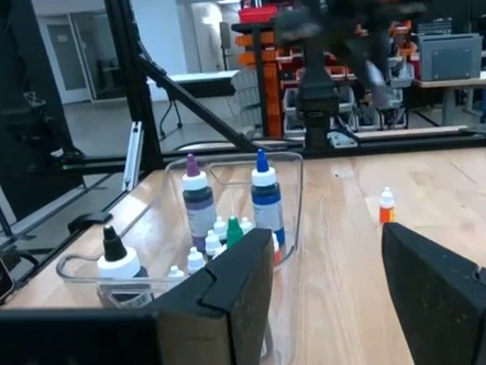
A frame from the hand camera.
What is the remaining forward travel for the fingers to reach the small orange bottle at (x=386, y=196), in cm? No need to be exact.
34 centimetres
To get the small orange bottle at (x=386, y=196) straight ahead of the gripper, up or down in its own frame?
down
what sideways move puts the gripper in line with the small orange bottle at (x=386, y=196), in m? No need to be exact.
0.11 metres right
